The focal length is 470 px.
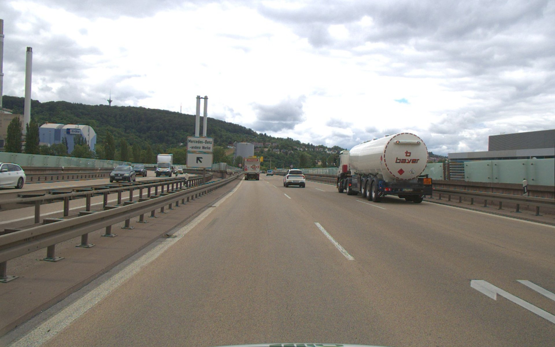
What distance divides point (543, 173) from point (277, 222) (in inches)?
453

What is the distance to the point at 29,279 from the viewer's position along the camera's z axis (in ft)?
19.7

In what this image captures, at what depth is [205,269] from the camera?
7331mm

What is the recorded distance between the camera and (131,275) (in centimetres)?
680

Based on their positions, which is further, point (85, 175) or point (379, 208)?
point (85, 175)

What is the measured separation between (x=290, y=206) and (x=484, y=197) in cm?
857

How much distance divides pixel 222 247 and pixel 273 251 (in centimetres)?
108

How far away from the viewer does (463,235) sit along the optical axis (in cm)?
1170

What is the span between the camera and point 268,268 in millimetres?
7435

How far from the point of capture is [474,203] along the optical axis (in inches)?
890

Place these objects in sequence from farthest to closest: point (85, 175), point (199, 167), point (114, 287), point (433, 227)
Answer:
1. point (85, 175)
2. point (199, 167)
3. point (433, 227)
4. point (114, 287)

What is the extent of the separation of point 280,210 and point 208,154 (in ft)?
39.3

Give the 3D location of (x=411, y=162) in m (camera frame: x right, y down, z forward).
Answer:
(6.11, -0.39, 22.04)

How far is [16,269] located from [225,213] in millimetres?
10348

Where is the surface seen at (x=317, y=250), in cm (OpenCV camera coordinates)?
(71, 150, 920)

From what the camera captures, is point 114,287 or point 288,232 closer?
point 114,287

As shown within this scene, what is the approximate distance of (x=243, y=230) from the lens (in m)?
12.2

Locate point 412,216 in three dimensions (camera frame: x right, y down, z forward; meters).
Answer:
(4.65, 1.54, 16.63)

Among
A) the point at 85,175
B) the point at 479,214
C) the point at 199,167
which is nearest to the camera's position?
the point at 479,214

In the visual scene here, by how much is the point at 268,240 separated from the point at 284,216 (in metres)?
5.47

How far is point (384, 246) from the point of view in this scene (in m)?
9.87

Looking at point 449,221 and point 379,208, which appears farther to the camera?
point 379,208

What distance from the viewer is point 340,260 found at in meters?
8.18
